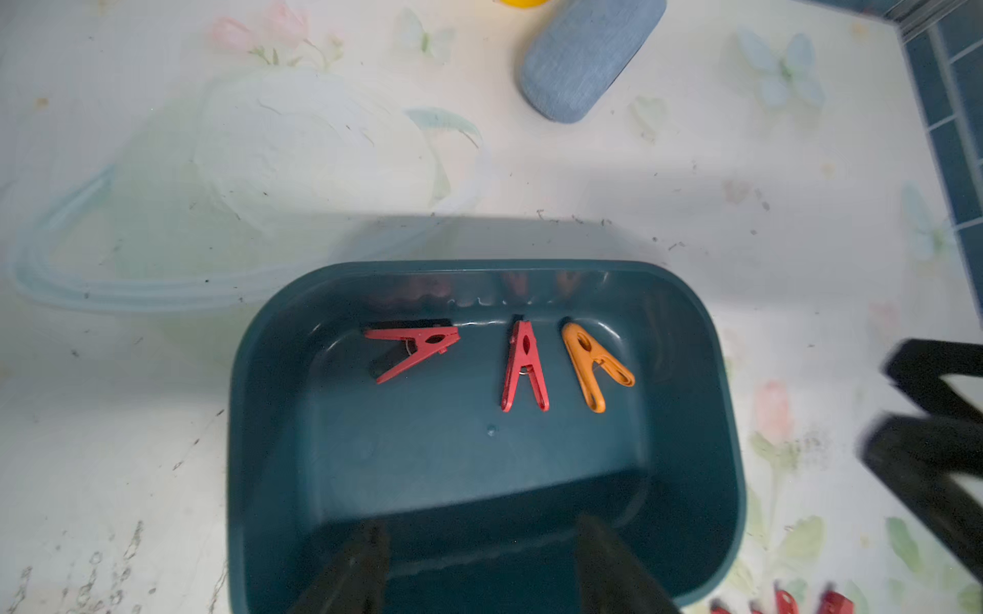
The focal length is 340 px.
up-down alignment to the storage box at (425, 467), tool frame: Down: 7.5 cm.
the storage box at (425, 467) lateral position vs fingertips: Left: 3.3 cm.
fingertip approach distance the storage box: 8.7 cm.
